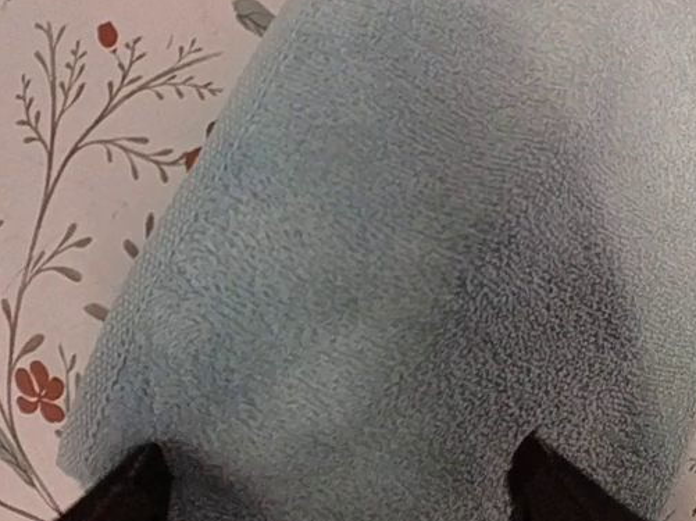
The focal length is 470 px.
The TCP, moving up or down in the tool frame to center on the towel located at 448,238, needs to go 3.7 cm up.
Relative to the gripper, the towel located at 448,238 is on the right.
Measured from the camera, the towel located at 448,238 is 11.3 cm away.
